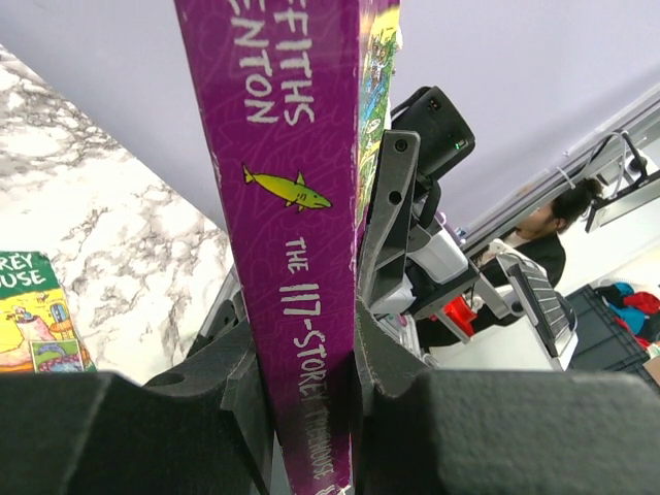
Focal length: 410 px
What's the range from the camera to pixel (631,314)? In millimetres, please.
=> Estimated at 2308 millimetres.
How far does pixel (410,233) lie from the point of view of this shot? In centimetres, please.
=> It's roughly 38.3 centimetres from the lens.
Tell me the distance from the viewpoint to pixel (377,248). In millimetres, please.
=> It's roughly 231 millimetres from the lens.
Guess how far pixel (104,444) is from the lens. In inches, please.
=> 1.5 inches.
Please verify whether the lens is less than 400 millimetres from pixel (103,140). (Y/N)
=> N
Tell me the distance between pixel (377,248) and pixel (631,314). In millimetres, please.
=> Around 2706 millimetres, point to point.
